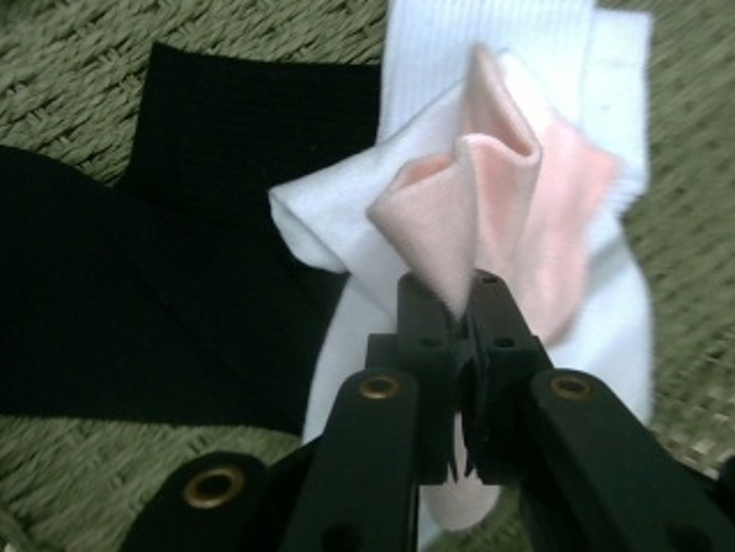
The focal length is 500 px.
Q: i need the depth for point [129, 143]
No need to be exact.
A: 17 centimeters.
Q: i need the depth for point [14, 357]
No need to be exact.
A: 16 centimeters.
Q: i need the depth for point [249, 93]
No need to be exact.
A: 17 centimeters.
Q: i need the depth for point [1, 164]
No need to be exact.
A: 15 centimeters.
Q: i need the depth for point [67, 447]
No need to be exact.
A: 17 centimeters.
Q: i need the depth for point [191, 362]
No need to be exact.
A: 16 centimeters.
